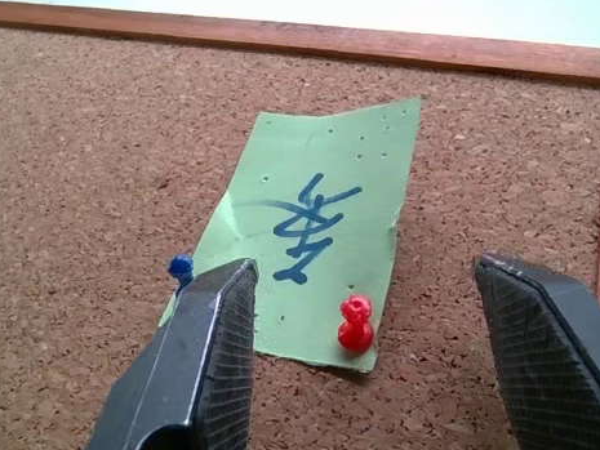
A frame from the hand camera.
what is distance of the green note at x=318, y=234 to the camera approximately 0.128 metres
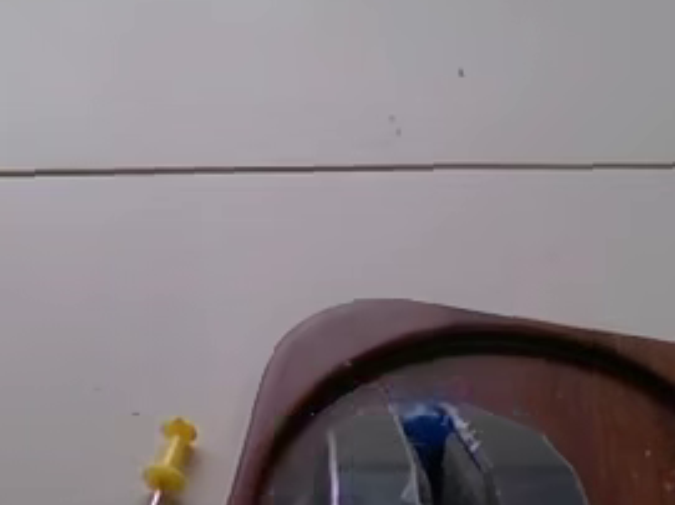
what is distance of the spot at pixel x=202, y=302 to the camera approximately 0.201 metres
